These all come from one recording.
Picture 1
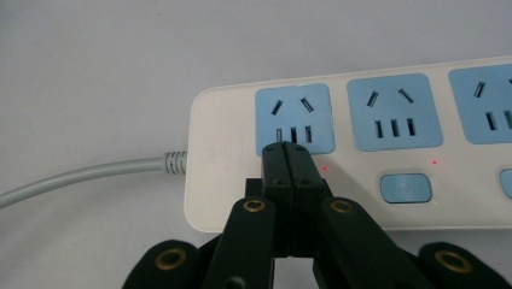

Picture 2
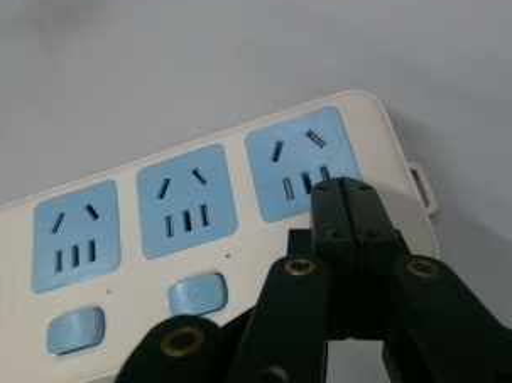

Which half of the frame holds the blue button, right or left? Left
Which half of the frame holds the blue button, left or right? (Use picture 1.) Right
